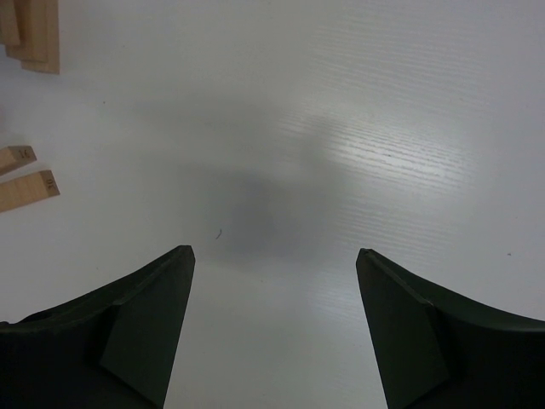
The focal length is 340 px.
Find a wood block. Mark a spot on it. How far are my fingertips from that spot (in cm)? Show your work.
Where the fingertips would meet: at (272, 257), depth ≈ 14.9 cm
Wood block: at (32, 187), depth ≈ 30.2 cm
Ahead = object depth − fingertip depth = 30.2 − 14.9 = 15.3 cm
Right of the fingertips ≈ -22.2 cm
Down from the fingertips ≈ -4.1 cm
Distance = √(ahead² + right² + down²) = √(15.3² + (-22.2)² + (-4.1)²) = 27.3 cm
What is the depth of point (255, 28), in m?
0.267
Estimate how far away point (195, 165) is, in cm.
29.4
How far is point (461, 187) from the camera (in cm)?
27.2
